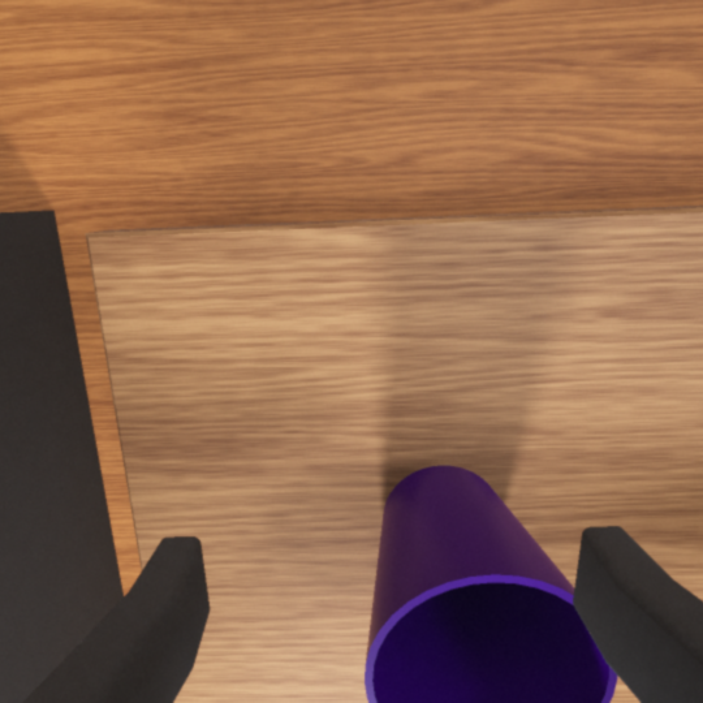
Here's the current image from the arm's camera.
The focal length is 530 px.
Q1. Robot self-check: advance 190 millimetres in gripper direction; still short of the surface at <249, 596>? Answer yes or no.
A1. No.

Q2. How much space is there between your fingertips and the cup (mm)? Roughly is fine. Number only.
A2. 161

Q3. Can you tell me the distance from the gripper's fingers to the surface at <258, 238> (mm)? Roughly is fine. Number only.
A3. 166

